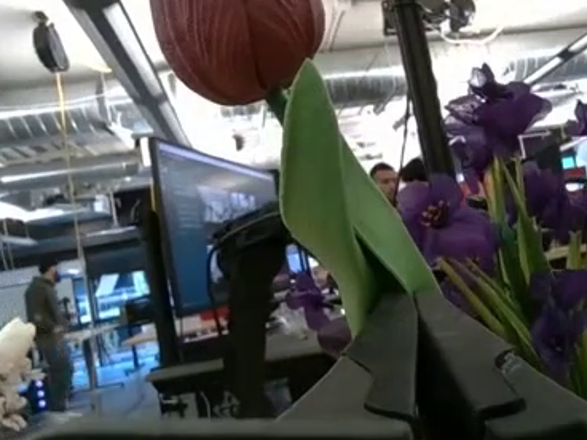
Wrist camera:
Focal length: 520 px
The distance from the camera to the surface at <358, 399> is 61 millimetres.
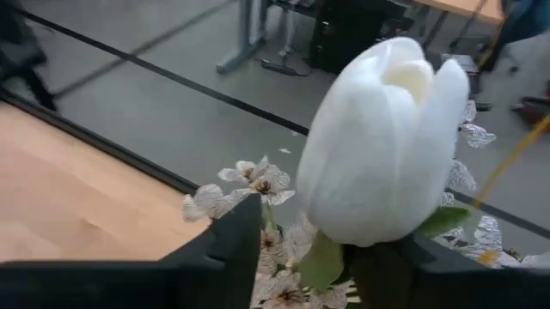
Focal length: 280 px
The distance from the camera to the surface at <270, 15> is 2772 millimetres.
